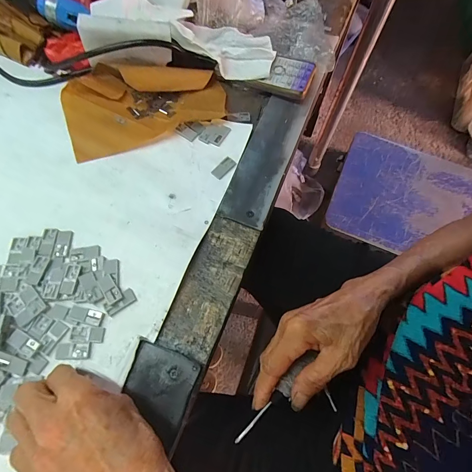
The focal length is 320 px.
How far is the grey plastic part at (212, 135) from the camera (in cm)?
38.0
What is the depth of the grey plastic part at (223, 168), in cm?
36.2
